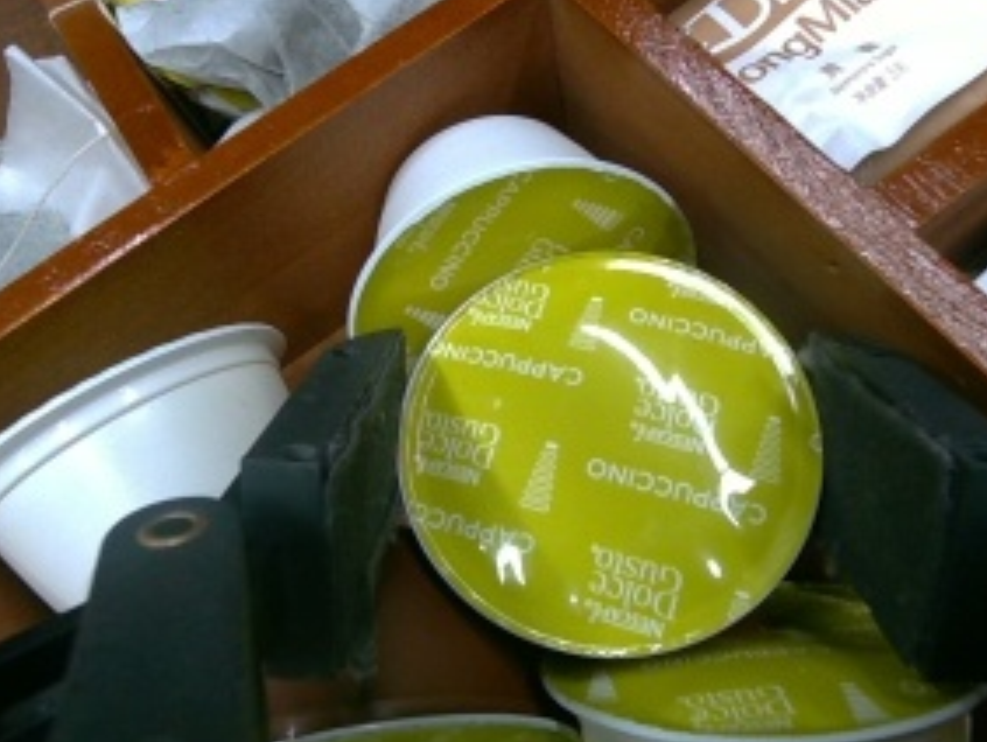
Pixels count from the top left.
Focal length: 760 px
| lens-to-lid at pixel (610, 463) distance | 0.081 meters |
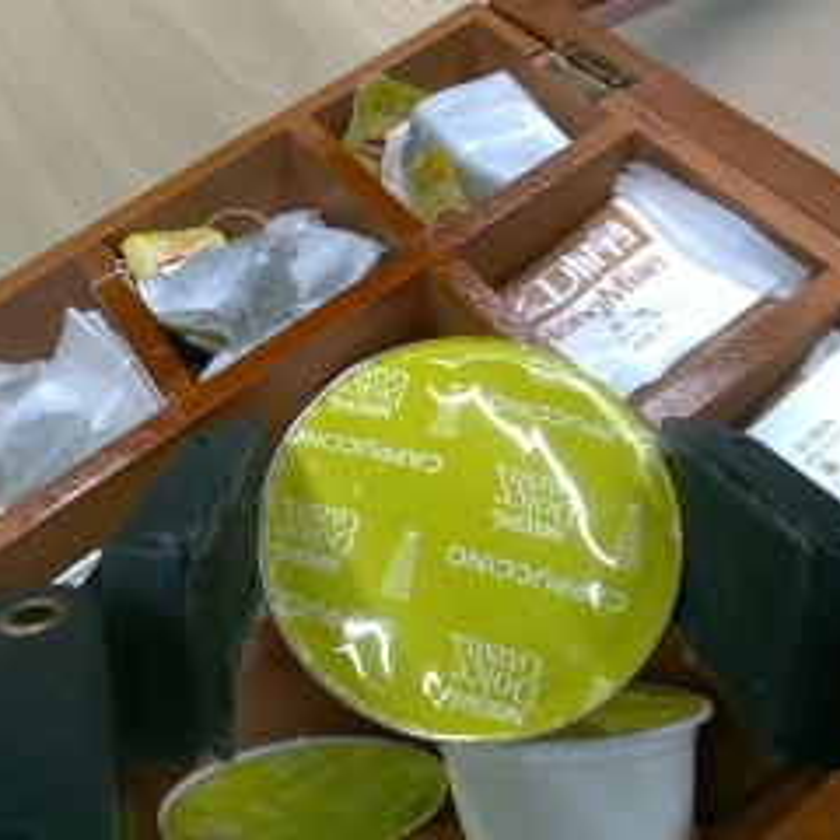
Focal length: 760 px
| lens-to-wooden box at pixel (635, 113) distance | 0.184 meters |
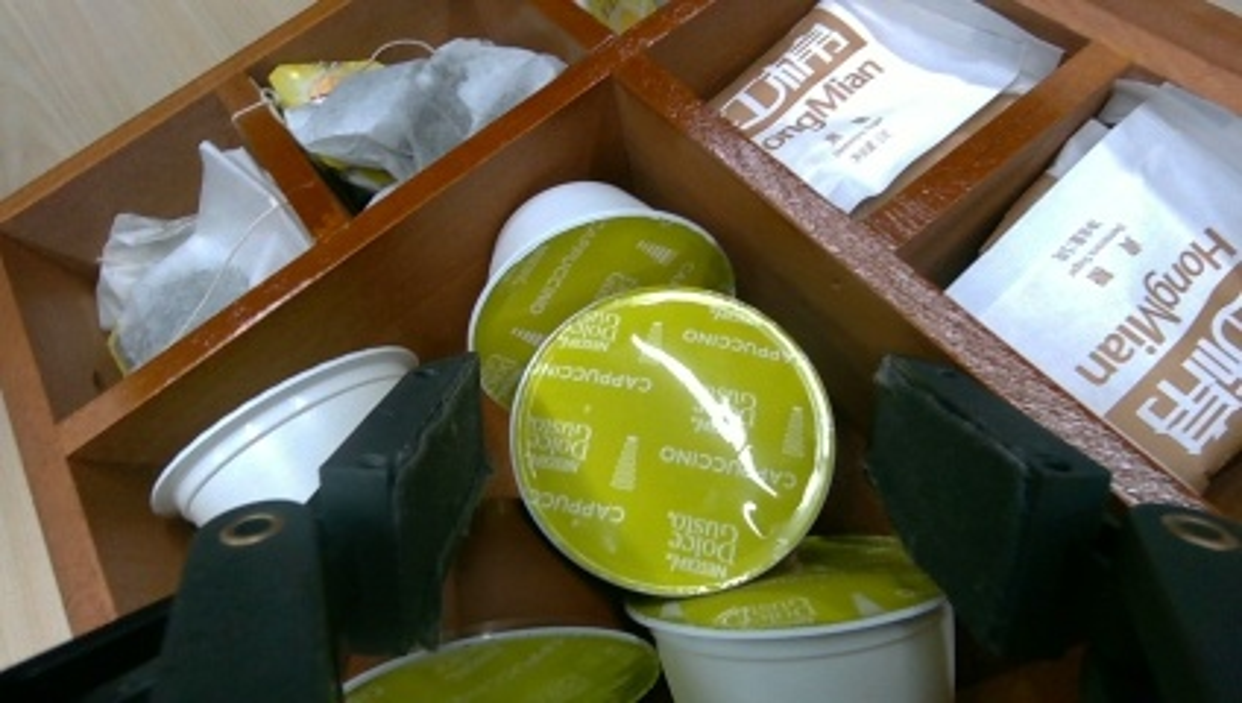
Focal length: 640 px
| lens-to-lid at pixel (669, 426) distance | 0.104 meters |
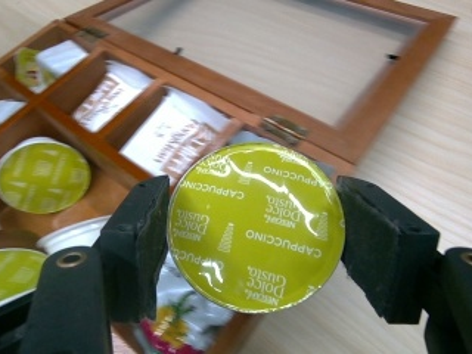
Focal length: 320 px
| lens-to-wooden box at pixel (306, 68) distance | 0.267 meters |
